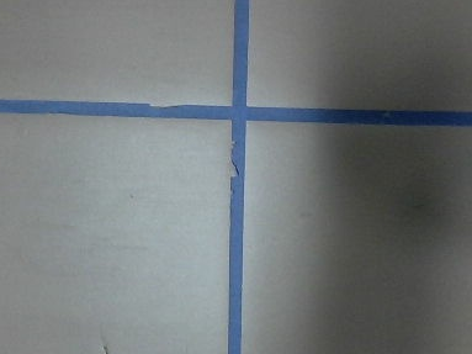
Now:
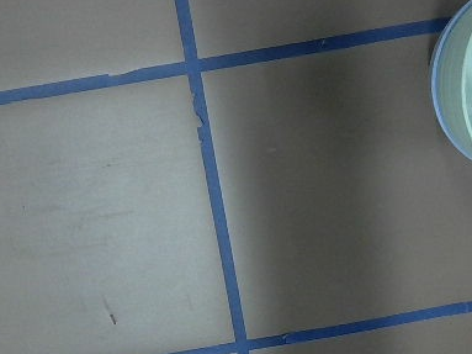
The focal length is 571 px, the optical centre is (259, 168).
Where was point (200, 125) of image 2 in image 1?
[234, 175]
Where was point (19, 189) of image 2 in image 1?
[37, 201]
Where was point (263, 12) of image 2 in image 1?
[326, 71]
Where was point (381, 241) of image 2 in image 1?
[406, 339]
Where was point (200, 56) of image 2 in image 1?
[249, 103]
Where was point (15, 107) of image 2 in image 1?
[49, 119]
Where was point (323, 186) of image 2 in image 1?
[354, 268]
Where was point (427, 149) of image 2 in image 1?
out of view
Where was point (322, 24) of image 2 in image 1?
[389, 95]
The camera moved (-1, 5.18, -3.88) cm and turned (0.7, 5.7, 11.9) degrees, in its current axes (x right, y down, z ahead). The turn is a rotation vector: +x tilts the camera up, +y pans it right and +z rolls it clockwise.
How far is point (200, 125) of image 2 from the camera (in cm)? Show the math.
Match in image 1: (234, 175)
Lens distortion: small
With the camera's turn undone = (234, 175) rotated by (-0.7, -5.7, -11.9) degrees = (180, 193)
Parallax in y = 193 − 125 = 68 px
Pixels from centre = 193 − 168 = 25 px
Depth = (focal length × move down − pixels from centre × move ahead) ÷ parallax = (571 × 5.18 − 25 × (-3.88)) ÷ 68 = (2957.78 − (-97)) ÷ 68 = 3054.78 ÷ 68 = 44.9 cm
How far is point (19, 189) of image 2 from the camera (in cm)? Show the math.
Match in image 1: (37, 201)
Lens distortion: small
With the camera's turn undone = (37, 201) rotated by (-0.7, -5.7, -11.9) degrees = (-18, 263)
Parallax in y = 263 − 189 = 74 px
Pixels from centre = 263 − 168 = 95 px
Depth = (focal length × move down − pixels from centre × move ahead) ÷ parallax = (571 × 5.18 − 95 × (-3.88)) ÷ 74 = (2957.78 − (-368.6)) ÷ 74 = 3326.38 ÷ 74 = 45.0 cm
